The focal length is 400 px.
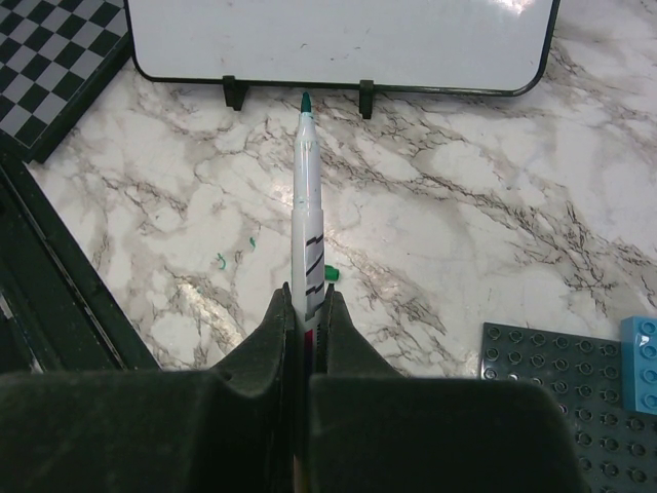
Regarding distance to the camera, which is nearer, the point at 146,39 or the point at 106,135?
the point at 146,39

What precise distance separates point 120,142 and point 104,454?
521mm

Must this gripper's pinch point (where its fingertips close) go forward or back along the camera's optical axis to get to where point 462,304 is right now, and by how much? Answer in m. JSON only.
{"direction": "forward", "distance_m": 0.187}

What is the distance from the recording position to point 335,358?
0.278 feet

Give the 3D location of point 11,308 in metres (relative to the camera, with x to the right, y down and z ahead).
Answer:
(-0.346, 0.065, 0.431)

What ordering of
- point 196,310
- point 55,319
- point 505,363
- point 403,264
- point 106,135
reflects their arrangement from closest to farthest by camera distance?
point 505,363 < point 403,264 < point 196,310 < point 55,319 < point 106,135

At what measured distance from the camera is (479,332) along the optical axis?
0.326 meters

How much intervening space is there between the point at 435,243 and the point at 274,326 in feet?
0.899

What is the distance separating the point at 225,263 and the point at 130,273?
4.17 inches

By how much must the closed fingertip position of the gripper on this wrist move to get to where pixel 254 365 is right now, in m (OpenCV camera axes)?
(-0.009, 0.004, -0.069)

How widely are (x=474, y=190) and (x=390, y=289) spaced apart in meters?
0.118

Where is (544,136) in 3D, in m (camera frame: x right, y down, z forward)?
(0.195, -0.103, 0.366)

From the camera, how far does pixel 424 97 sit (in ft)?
1.332

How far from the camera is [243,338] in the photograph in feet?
1.204

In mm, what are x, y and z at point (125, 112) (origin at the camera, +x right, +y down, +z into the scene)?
(-251, -166, 489)

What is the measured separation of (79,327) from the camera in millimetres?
409

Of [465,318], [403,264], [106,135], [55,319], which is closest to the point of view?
[465,318]

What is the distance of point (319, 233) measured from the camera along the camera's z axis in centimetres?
12.1

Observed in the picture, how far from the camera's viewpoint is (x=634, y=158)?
343mm

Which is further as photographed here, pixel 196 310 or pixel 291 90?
pixel 291 90

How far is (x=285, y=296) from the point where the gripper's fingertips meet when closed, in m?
0.021

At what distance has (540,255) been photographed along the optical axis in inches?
13.17

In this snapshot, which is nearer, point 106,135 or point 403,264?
point 403,264

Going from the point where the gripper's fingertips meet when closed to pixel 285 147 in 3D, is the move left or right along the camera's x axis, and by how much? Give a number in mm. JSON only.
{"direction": "left", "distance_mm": 41}

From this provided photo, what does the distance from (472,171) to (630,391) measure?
0.209 metres

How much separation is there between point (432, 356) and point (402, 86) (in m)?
0.248

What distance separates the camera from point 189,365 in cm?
37.0
